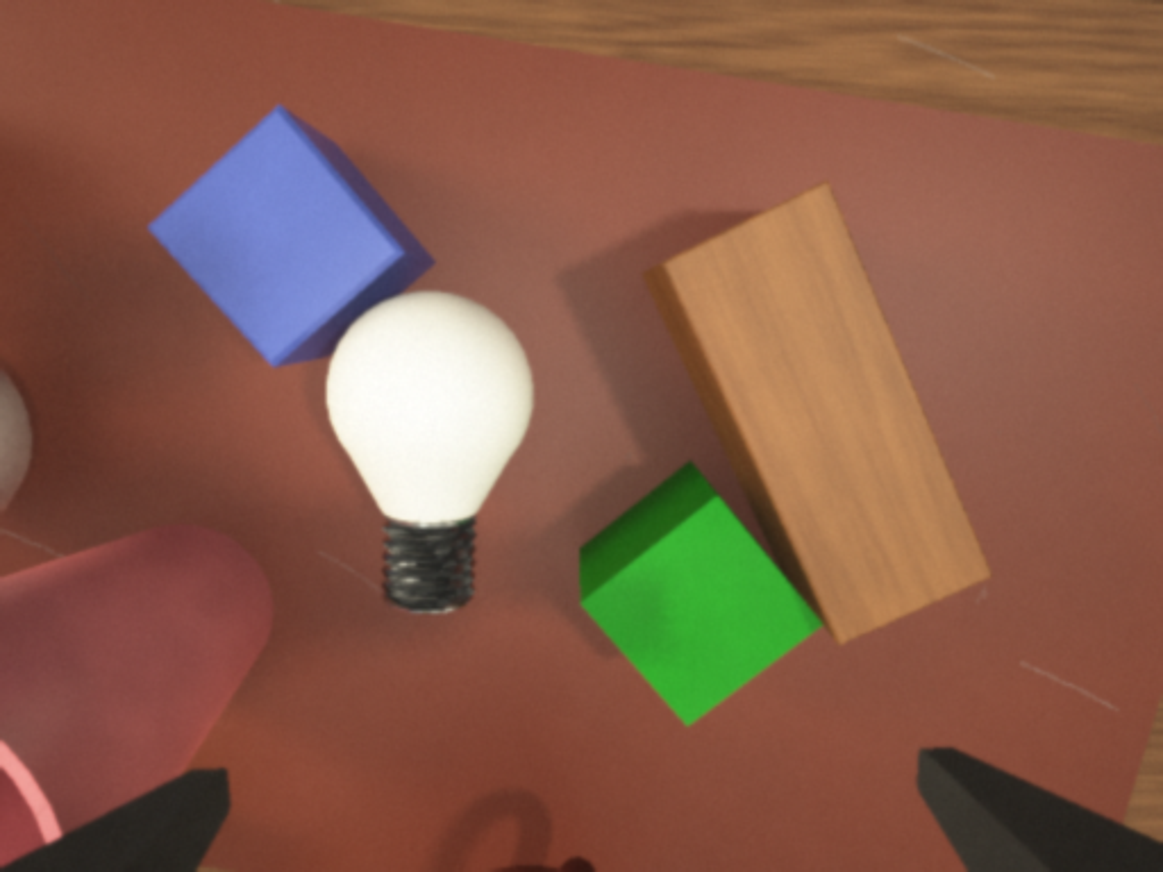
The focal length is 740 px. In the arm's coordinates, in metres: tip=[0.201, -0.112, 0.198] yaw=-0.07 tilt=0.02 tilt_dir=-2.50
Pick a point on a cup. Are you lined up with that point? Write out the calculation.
Cup: pixel (119, 673)
Spot straight below the gripper: (576, 541)
Gap right in the image ≈ -0.094 m
Gap up in the image ≈ 0.000 m
Image right, in the arm's axes = (cos(yaw), sin(yaw)) = (cos(-0.07), sin(-0.07)) = (0.998, -0.070)
Image up, in the arm's axes = (-sin(yaw), cos(yaw)) = (0.070, 0.998)
Move = gap right · image right + gap up · image up = -0.094 · (0.998, -0.070) + 0.000 · (0.070, 0.998) = (-0.094, 0.007) m
New position = tip + move = (0.201, -0.112) + (-0.094, 0.007) = (0.107, -0.105) m
Distance to move = √((-0.094)² + 0.007²) = 0.094 m
Lined up (within 0.02 m)? 0.094 ≥ 0.02, so no
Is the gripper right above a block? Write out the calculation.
Block: pixel (691, 593)
Spot straight below the gripper: (576, 541)
Gap right in the image ≈ 0.030 m
Gap up in the image ≈ 0.000 m
Image right, in the arm's axes = (cos(yaw), sin(yaw)) = (cos(-0.07), sin(-0.07)) = (0.998, -0.070)
Image up, in the arm's axes = (-sin(yaw), cos(yaw)) = (0.070, 0.998)
Move = gap right · image right + gap up · image up = 0.030 · (0.998, -0.070) + 0.000 · (0.070, 0.998) = (0.030, -0.002) m
New position = tip + move = (0.201, -0.112) + (0.030, -0.002) = (0.231, -0.114) m
Distance to move = √(0.030² + (-0.002)²) = 0.030 m
Lined up (within 0.02 m)? 0.030 ≥ 0.02, so no
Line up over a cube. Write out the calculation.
Cube: pixel (291, 239)
Spot straight below the gripper: (576, 541)
Gap right in the image ≈ -0.065 m
Gap up in the image ≈ 0.091 m
Image right, in the arm's axes = (cos(yaw), sin(yaw)) = (cos(-0.07), sin(-0.07)) = (0.998, -0.070)
Image up, in the arm's axes = (-sin(yaw), cos(yaw)) = (0.070, 0.998)
Move = gap right · image right + gap up · image up = -0.065 · (0.998, -0.070) + 0.091 · (0.070, 0.998) = (-0.058, 0.095) m
New position = tip + move = (0.201, -0.112) + (-0.058, 0.095) = (0.143, -0.017) m
Distance to move = √((-0.058)² + 0.095²) = 0.111 m
Lined up already (within 0.02 m)? 0.111 ≥ 0.02, so no
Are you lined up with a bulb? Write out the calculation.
Bulb: pixel (430, 432)
Spot straight below the gripper: (576, 541)
Gap right in the image ≈ -0.033 m
Gap up in the image ≈ 0.045 m
Image right, in the arm's axes = (cos(yaw), sin(yaw)) = (cos(-0.07), sin(-0.07)) = (0.998, -0.070)
Image up, in the arm's axes = (-sin(yaw), cos(yaw)) = (0.070, 0.998)
Move = gap right · image right + gap up · image up = -0.033 · (0.998, -0.070) + 0.045 · (0.070, 0.998) = (-0.030, 0.047) m
New position = tip + move = (0.201, -0.112) + (-0.030, 0.047) = (0.171, -0.065) m
Distance to move = √((-0.030)² + 0.047²) = 0.056 m
Lined up (within 0.02 m)? 0.056 ≥ 0.02, so no
